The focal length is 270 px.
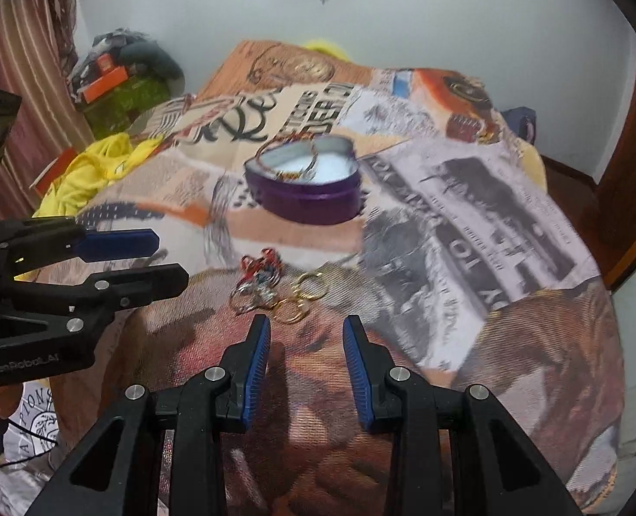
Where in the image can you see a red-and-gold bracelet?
(288,164)

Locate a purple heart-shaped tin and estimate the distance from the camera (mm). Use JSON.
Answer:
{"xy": [308, 197], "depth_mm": 182}

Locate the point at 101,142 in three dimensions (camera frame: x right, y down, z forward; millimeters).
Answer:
(-564, -307, 485)

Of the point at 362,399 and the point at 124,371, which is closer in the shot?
the point at 362,399

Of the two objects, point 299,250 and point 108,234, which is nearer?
point 108,234

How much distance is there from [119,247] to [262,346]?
4.44 inches

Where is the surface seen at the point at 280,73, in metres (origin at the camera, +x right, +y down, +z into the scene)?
(-0.080, -0.422, 0.503)

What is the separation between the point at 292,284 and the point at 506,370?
14.3 centimetres

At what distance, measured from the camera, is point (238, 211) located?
0.219 meters

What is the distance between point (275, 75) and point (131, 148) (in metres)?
0.454

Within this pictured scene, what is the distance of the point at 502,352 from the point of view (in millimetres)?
119

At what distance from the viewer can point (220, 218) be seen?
21.3 centimetres

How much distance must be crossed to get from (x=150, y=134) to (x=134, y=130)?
0.176 metres

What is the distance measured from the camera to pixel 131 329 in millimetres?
128

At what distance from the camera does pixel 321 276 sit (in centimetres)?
17.2

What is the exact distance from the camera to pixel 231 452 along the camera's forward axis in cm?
9.6

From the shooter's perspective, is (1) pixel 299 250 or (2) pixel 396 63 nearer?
(1) pixel 299 250

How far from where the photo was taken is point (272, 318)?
152 millimetres

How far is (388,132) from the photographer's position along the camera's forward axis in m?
0.309
